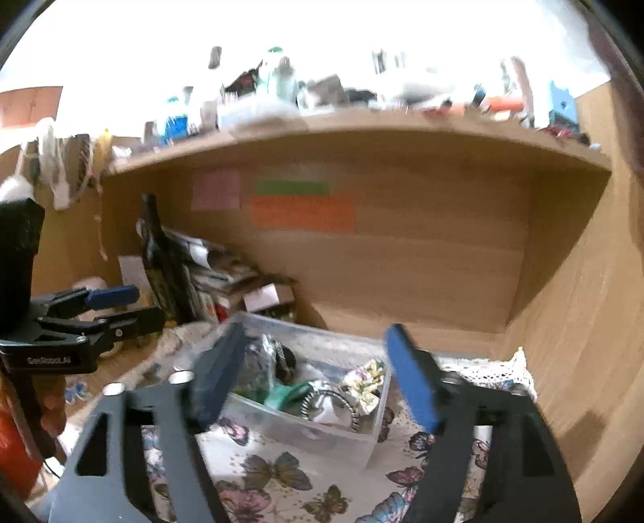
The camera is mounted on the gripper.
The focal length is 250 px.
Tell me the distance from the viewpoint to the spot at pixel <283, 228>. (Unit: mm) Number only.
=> 470
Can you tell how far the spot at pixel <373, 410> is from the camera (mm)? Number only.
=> 251
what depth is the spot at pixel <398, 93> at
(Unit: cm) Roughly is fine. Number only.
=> 19
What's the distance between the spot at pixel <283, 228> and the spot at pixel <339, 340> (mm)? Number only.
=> 238
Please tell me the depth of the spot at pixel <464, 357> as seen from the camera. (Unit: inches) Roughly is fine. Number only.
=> 15
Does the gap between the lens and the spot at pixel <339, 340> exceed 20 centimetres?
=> yes
